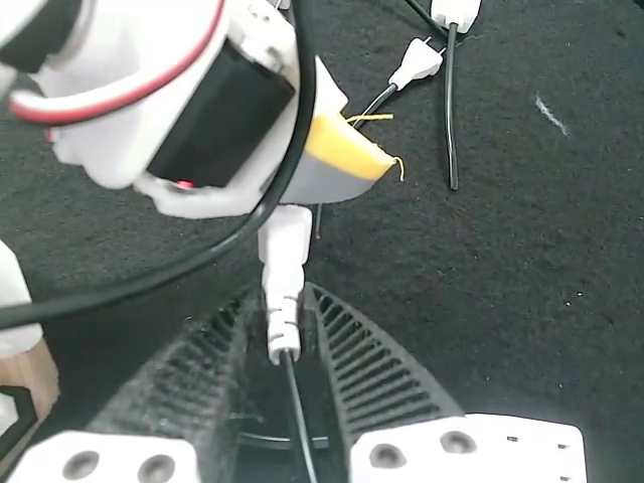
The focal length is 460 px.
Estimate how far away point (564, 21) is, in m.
0.353
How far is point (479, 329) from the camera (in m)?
0.226
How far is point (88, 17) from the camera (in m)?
0.082
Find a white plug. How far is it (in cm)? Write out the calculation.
Position in the image: (421, 62)
Endpoints: (402, 60), (428, 75)
Size in pixels = √((428 − 402)² + (75 − 60)²) = 30 px
Real size ≈ 1.9 cm
Distance = focal length × real size ÷ size in pixels = 460 × 1.9 ÷ 30 = 29.1 cm
